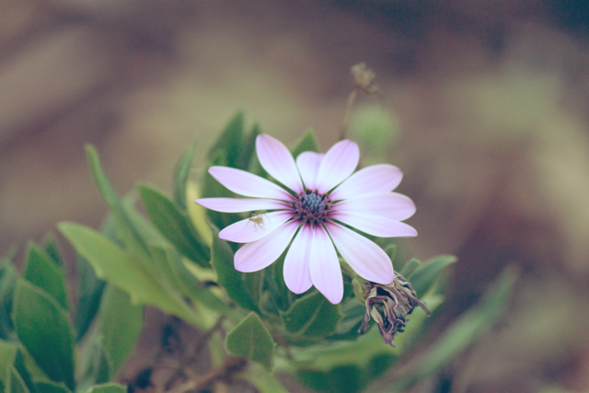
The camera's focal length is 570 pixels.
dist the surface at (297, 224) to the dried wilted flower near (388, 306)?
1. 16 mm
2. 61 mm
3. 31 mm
3
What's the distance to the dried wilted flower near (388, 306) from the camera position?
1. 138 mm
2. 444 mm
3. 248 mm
1
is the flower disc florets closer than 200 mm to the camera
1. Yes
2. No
1
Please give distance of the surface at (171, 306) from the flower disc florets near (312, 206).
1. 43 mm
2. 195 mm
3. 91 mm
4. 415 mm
3
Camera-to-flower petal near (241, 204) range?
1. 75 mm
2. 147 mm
2
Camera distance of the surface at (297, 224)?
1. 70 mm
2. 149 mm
2
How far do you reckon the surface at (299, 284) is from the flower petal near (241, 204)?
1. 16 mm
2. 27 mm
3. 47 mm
2
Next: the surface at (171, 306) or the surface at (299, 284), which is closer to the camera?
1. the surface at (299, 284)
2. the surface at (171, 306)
1
